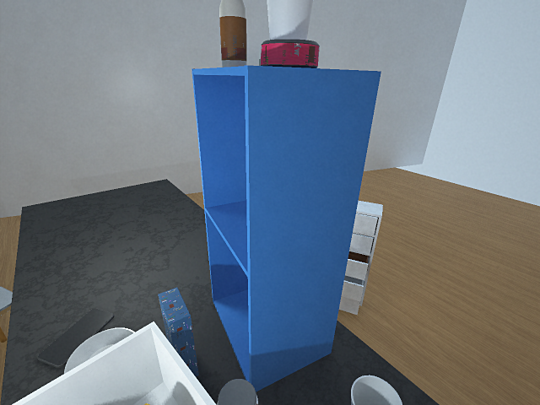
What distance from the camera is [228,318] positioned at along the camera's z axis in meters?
0.73

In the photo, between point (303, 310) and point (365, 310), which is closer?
point (303, 310)

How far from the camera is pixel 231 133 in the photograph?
61.8 centimetres

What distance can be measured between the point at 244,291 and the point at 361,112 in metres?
0.63

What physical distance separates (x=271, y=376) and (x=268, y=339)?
12.2 cm

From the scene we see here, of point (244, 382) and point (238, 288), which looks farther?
point (238, 288)

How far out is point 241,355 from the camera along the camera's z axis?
638 mm

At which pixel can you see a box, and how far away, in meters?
[179,326], 0.520 meters

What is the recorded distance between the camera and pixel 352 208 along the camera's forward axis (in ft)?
1.60

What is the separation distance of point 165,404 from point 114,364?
151 mm

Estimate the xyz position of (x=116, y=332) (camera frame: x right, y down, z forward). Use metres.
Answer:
(-0.387, 0.330, 0.678)

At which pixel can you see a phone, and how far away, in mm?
(75, 337), 672 mm

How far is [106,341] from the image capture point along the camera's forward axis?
0.67 metres

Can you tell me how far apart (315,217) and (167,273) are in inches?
26.01

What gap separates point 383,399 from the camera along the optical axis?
0.52m

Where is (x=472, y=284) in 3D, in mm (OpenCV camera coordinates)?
(1533, 621, 2026)

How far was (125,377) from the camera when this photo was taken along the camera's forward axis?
509mm

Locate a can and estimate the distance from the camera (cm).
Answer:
(289, 53), 35.8 cm

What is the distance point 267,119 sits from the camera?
1.127ft

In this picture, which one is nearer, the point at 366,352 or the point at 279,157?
the point at 279,157
